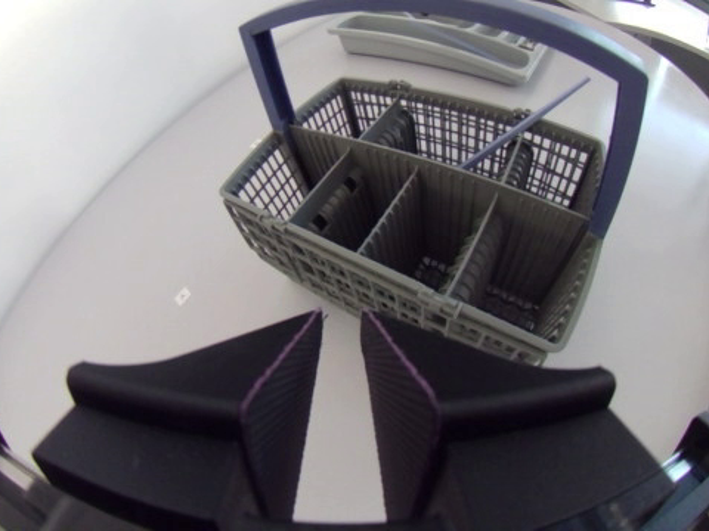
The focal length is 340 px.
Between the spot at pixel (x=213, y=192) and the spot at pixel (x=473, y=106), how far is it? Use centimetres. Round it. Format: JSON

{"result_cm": 32}

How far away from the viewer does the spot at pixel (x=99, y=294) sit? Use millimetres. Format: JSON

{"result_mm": 351}

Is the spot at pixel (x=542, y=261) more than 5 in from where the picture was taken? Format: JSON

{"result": true}

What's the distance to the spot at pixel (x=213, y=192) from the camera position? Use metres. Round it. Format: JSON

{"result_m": 0.39}

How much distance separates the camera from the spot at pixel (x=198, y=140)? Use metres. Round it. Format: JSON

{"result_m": 0.48}

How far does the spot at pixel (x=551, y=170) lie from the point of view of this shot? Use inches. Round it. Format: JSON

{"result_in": 8}

